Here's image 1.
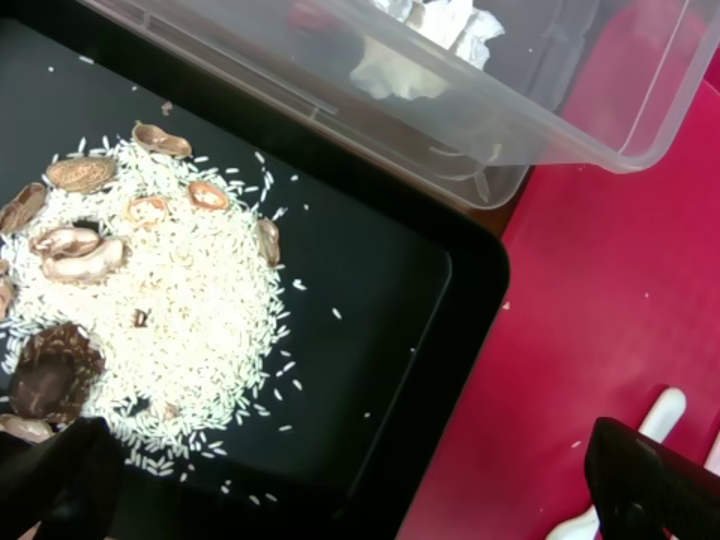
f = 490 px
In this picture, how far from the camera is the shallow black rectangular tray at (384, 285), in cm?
25.9 centimeters.
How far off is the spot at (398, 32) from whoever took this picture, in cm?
14.6 centimeters.
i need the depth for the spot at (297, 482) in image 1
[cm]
25.6 centimeters.
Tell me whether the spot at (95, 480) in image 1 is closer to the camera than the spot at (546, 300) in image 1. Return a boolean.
True
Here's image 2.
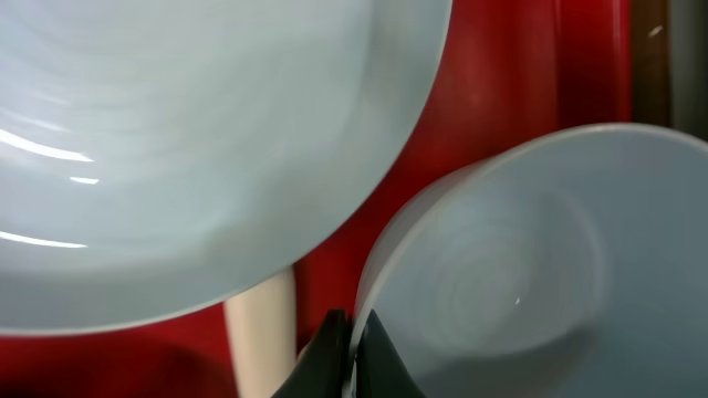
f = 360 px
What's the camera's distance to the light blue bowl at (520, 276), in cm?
13.1 centimeters.
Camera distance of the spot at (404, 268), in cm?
11.8 centimeters.
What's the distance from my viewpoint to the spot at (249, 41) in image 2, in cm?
10.1 centimeters.
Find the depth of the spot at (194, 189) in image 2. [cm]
10.5 centimeters.
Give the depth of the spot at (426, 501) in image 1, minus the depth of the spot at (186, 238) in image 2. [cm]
17.3 centimeters.
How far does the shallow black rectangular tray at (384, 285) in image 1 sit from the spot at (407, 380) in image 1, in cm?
5.4 centimeters.
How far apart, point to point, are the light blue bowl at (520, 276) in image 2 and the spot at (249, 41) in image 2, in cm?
12.0 centimeters.
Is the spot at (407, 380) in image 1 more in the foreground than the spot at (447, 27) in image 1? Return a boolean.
False
